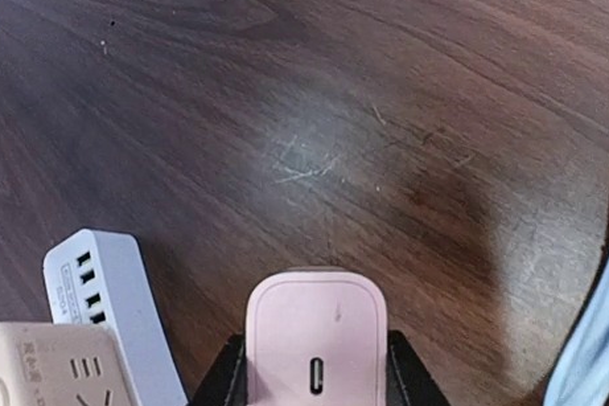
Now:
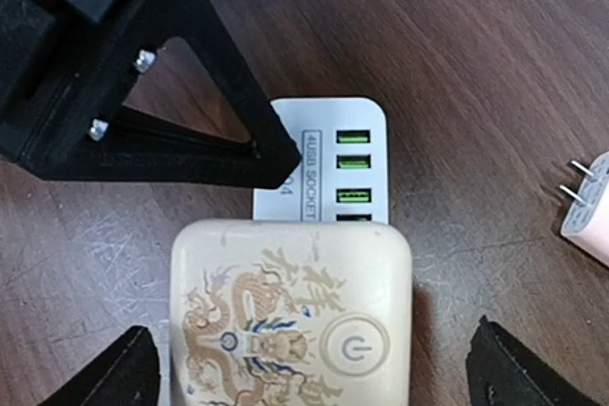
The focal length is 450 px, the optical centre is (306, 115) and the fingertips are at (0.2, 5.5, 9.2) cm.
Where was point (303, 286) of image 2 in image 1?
out of view
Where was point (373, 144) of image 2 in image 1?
[92, 260]
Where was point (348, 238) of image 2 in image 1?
out of view
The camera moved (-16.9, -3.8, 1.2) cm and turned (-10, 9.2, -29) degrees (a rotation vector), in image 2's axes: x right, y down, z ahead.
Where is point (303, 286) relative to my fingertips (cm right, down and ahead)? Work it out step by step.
Same point in image 1: out of view, so can't triangulate
Estimated depth ≈ 9.4 cm
Right of the camera = (x - centre x) × depth / focal length = (303 - 306) × 9.4 / 450 = -0.1 cm
Down from the camera = (y - centre y) × depth / focal length = (286 - 115) × 9.4 / 450 = 3.6 cm
Offset = (right, down, depth) - fingertips = (-0.1, 3.6, 9.4) - (0.2, 5.5, 9.2) = (-0.3, -1.9, 0.2) cm
Between the fingers? maybe
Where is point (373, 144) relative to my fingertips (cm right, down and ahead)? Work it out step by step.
Same point in image 1: (92, 260)
Lens distortion: too large to triangulate
Estimated depth ≈ 16.3 cm
Right of the camera = (x - centre x) × depth / focal length = (373 - 306) × 16.3 / 450 = 2.4 cm
Down from the camera = (y - centre y) × depth / focal length = (144 - 115) × 16.3 / 450 = 1.1 cm
Offset = (right, down, depth) - fingertips = (2.4, 1.1, 16.3) - (0.2, 5.5, 9.2) = (2.2, -4.4, 7.1) cm
Between the fingers? no
